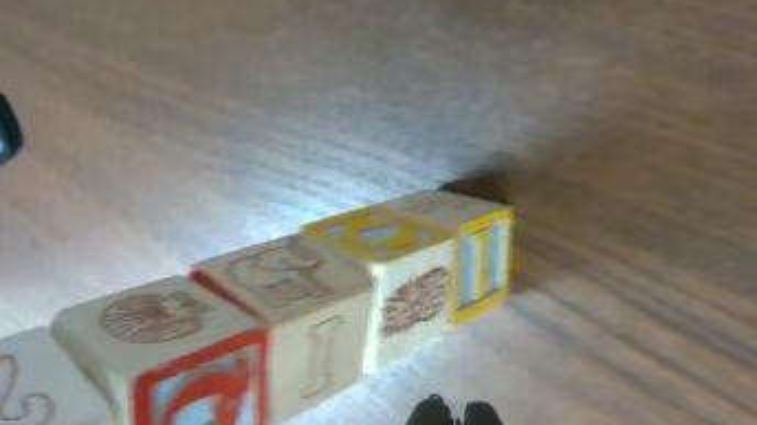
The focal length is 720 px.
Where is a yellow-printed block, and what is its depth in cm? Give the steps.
Location: (474, 219)
Edge pixels: (436, 192), (503, 298)
Size in the image = sqrt((503 - 436)^2 + (298 - 192)^2) = 125 px
True size ≈ 3.8 cm
Distance = focal length * true size / size in the image = 720 * 3.8 / 125 = 21.9 cm
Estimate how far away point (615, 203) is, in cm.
19.5
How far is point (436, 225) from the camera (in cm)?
19.4
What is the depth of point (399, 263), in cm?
17.2
